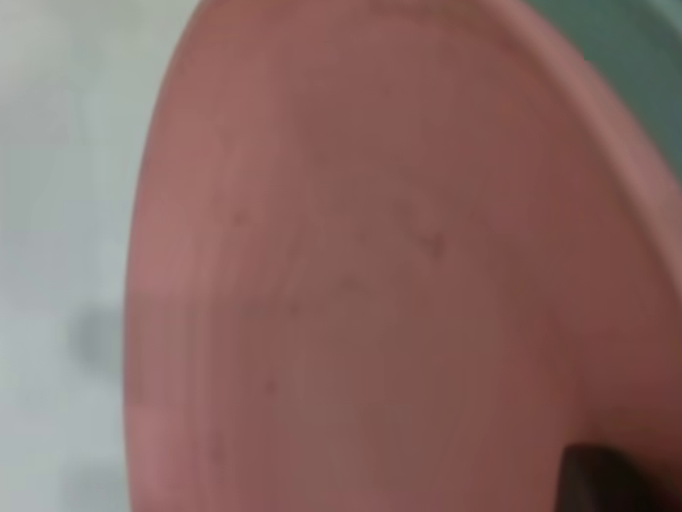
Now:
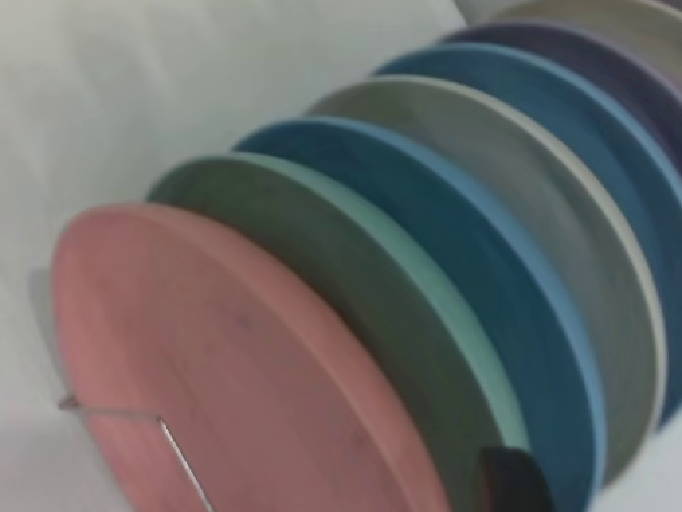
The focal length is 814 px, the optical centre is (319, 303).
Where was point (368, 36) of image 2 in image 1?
out of view
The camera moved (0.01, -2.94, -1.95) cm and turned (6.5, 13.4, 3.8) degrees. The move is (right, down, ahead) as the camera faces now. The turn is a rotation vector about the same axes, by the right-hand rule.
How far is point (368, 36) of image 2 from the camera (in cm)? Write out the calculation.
In image 1: out of view, so can't triangulate
Estimated depth ≈ 48.8 cm
